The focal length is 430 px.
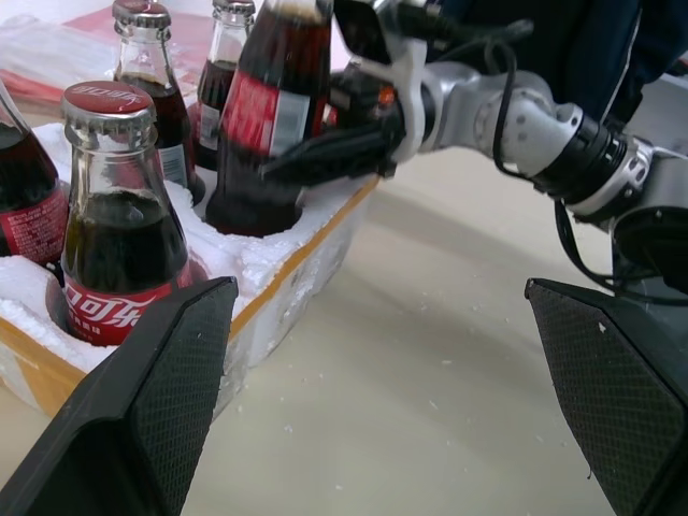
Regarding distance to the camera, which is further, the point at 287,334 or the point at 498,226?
the point at 498,226

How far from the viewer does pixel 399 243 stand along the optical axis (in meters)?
0.420

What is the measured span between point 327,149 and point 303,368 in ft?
0.478

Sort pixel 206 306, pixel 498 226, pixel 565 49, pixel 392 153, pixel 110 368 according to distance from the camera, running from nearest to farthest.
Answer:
pixel 110 368 → pixel 206 306 → pixel 392 153 → pixel 498 226 → pixel 565 49

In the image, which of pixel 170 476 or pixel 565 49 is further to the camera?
pixel 565 49

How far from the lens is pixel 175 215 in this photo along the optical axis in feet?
0.582

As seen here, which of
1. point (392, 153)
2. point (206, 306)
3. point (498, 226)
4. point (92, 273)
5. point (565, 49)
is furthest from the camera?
point (565, 49)

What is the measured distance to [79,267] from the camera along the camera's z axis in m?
0.160

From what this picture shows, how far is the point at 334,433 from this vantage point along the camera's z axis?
0.845 feet

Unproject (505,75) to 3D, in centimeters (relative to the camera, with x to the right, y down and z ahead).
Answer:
(10.9, -12.4, 28.2)

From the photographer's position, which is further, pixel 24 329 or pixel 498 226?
pixel 498 226

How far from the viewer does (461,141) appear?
0.299 meters

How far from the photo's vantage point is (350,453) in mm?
251

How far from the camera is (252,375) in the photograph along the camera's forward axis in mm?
275

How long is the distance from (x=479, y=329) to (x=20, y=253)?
0.314m

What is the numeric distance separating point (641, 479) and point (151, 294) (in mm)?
165

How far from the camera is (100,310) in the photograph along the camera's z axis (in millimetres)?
167

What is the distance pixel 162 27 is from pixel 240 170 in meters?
0.086

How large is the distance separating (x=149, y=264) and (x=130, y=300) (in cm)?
1.7

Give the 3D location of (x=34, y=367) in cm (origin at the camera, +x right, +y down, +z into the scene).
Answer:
(-12.4, 4.3, 16.9)

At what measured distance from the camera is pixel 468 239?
1.495 ft

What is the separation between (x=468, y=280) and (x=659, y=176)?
0.169m

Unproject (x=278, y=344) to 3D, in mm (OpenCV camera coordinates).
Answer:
(-43, 57, 288)
